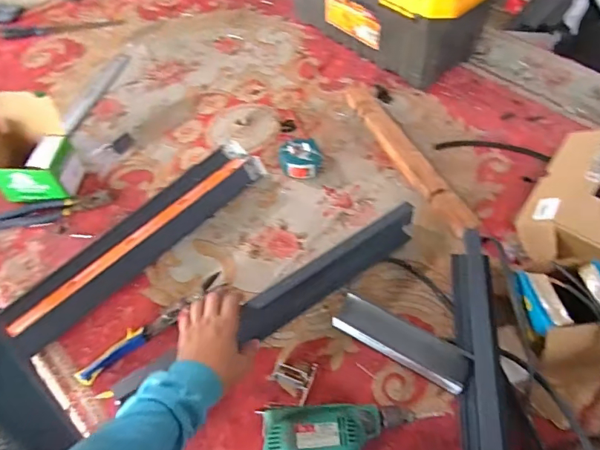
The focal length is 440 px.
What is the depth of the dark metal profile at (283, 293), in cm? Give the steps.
Edges: (118, 401), (412, 216)
Real size ≈ 54.3 cm
Size in the image = √((412 - 118)² + (401 - 216)²) = 347 px
Distance from the camera = focal length · real size / size in the image = 440 · 54.3 / 347 = 68.9 cm
